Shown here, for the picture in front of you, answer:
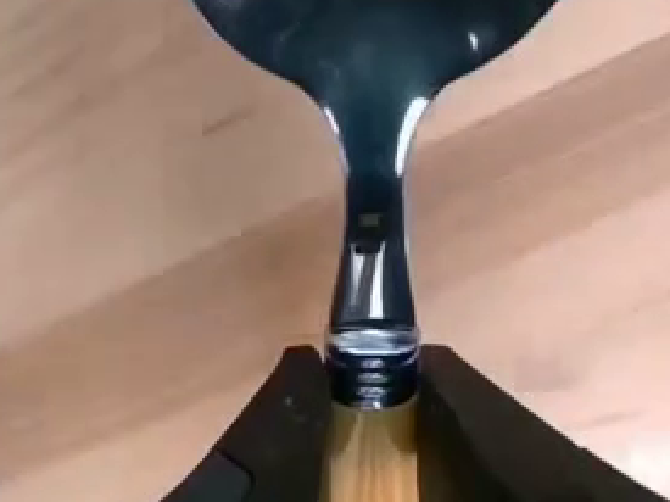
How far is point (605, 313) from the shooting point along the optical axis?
0.459 ft

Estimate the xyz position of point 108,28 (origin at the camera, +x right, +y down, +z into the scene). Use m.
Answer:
(-0.029, -0.029, 0.100)

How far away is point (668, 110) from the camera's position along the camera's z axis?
122 millimetres

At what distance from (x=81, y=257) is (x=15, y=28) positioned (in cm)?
3.4

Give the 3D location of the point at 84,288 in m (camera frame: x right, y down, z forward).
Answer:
(-0.038, 0.006, 0.117)

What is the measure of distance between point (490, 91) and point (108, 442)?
0.276ft

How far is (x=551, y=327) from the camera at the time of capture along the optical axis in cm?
13.9

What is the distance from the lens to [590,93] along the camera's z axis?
0.118m

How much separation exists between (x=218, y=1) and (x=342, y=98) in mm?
18

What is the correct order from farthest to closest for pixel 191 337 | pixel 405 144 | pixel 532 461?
pixel 191 337 > pixel 405 144 > pixel 532 461

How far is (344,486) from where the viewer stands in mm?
98

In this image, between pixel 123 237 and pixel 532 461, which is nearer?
pixel 532 461

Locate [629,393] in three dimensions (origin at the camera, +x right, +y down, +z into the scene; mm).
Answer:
(55, 27, 151)

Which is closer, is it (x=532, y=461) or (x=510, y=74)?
(x=532, y=461)

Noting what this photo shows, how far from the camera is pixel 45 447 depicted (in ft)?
0.426

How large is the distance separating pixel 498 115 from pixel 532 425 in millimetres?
52

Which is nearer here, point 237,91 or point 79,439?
point 237,91

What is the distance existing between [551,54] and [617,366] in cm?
6.3

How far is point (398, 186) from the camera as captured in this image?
98 millimetres

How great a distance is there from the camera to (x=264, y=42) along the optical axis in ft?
0.297

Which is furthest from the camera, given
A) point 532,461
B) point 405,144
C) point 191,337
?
point 191,337

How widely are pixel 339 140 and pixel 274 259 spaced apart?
0.104 ft

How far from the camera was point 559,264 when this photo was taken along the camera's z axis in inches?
5.22
